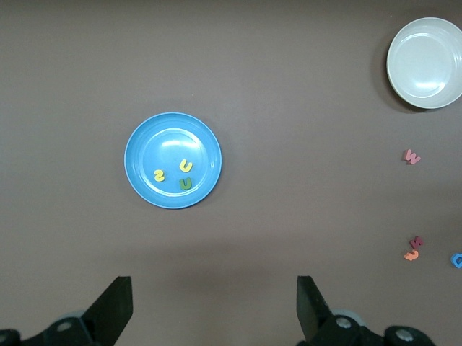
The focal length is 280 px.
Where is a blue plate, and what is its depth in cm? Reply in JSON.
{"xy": [172, 151], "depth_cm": 59.2}
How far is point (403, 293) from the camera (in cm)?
64.1
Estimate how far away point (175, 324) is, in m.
0.609
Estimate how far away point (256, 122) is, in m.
0.608
